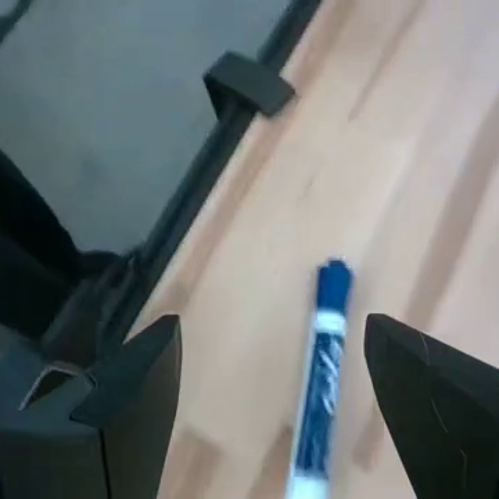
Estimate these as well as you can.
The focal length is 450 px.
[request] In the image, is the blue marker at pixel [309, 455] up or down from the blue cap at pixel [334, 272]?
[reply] down
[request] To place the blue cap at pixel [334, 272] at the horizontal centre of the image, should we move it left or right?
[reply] left
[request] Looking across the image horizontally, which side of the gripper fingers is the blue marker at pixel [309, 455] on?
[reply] right
